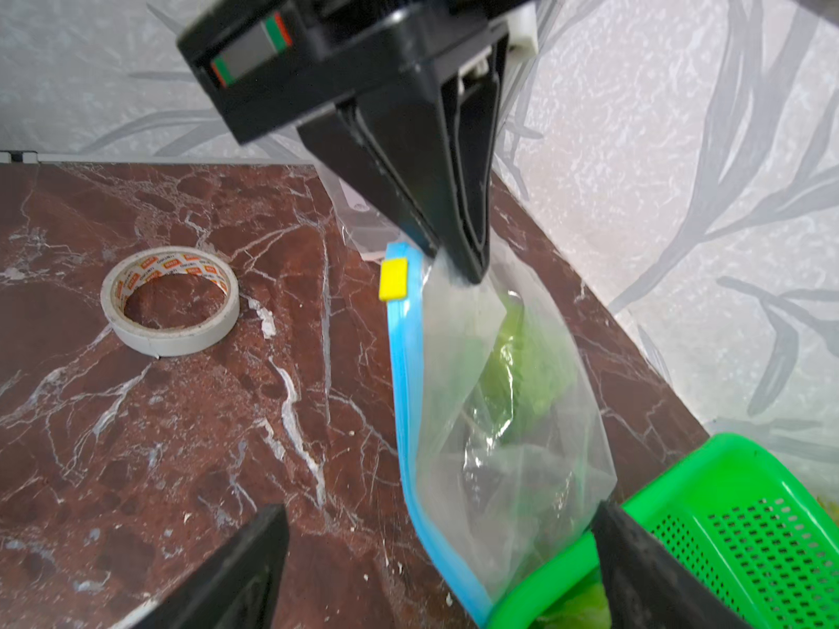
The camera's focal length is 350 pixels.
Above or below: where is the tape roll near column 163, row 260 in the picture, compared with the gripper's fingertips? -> Above
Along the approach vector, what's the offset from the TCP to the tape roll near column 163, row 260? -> About 23.6 cm
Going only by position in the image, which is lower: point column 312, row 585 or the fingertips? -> Point column 312, row 585
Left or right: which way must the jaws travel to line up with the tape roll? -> Left
